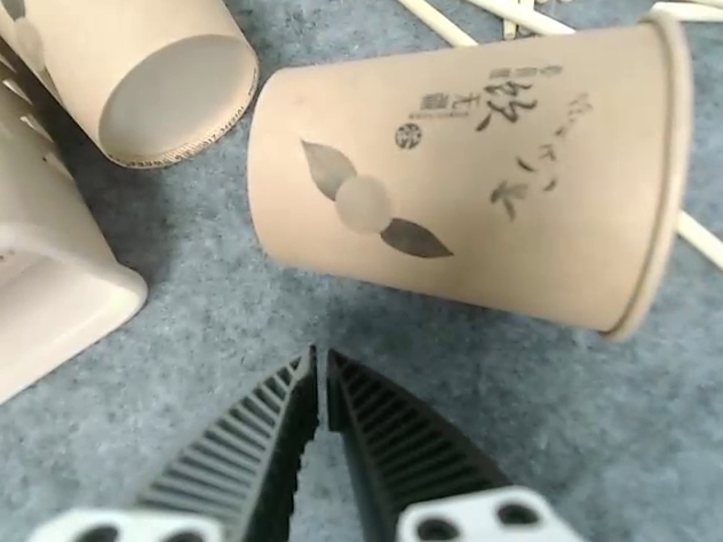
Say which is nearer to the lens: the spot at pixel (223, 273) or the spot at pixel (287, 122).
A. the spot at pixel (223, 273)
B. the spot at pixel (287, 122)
B

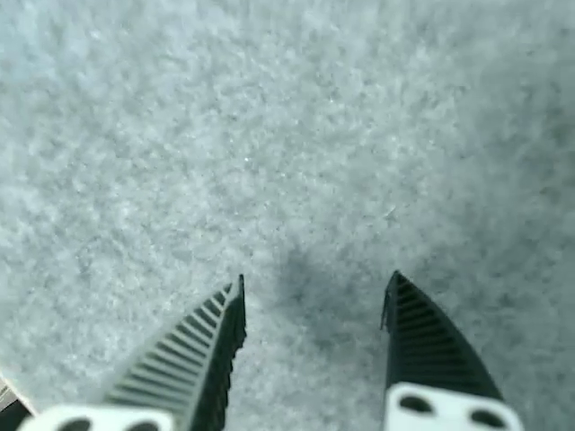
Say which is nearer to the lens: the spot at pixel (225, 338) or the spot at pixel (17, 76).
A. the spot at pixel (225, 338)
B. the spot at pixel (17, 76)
A

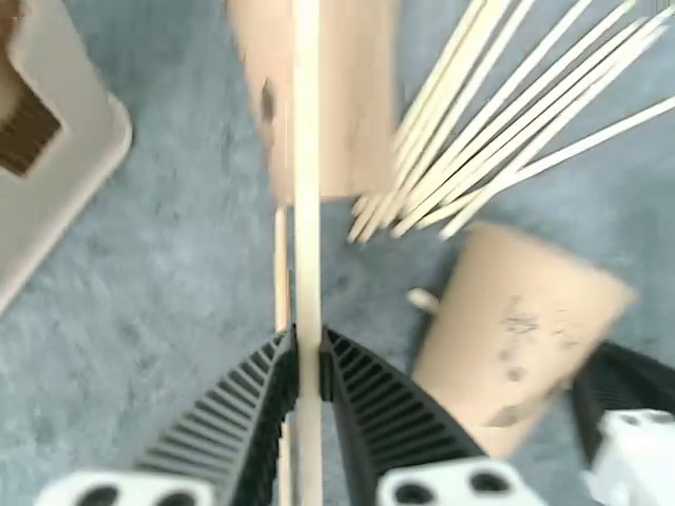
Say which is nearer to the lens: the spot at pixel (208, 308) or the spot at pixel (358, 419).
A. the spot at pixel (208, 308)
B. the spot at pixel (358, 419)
B

